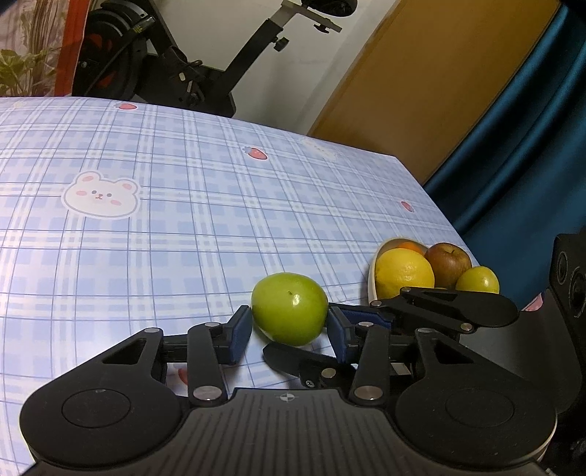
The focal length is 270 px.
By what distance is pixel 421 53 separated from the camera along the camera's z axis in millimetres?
407

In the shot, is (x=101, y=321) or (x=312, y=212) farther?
(x=312, y=212)

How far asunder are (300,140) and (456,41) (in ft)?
1.386

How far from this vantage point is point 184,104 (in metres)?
0.810

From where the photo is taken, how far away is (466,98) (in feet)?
1.492

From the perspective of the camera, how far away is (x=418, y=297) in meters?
0.164

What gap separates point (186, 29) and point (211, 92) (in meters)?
0.417

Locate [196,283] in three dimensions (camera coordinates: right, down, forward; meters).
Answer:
(-0.060, 0.024, 0.171)

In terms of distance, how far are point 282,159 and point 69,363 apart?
30.2 cm

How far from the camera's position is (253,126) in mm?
357

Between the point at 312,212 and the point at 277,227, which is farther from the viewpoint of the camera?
the point at 312,212

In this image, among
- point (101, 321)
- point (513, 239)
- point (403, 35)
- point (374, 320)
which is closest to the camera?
point (101, 321)

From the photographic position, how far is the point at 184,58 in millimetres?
631

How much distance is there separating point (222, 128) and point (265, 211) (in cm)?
14.6

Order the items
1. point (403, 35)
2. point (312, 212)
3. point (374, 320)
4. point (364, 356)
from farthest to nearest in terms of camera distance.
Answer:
point (403, 35)
point (312, 212)
point (374, 320)
point (364, 356)

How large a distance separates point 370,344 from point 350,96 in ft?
1.825

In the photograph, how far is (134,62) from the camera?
2.237 feet

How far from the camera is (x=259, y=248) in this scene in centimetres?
21.6

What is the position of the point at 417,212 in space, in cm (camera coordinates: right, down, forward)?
(22.1, -6.0, 43.5)

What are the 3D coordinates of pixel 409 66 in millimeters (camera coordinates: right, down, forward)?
(248, -372, 436)

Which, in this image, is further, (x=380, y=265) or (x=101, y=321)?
(x=380, y=265)

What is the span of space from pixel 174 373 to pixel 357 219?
0.255 meters

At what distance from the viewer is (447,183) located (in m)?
0.613
